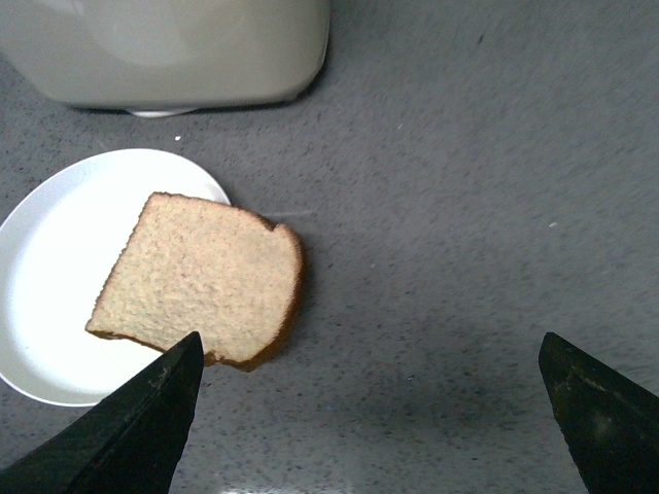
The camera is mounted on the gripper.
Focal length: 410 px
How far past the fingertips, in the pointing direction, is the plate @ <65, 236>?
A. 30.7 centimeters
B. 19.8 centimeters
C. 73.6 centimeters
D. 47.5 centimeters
B
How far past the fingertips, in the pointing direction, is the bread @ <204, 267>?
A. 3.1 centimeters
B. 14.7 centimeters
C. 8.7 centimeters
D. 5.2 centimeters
B
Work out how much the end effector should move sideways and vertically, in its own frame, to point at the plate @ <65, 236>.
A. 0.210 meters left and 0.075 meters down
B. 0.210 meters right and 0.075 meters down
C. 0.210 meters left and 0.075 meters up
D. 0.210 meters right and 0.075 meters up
A
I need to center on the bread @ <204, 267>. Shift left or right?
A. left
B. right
A
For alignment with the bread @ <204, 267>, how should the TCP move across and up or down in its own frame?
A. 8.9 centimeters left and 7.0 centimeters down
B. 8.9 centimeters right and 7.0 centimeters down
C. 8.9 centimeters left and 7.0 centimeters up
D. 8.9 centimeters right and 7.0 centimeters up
A
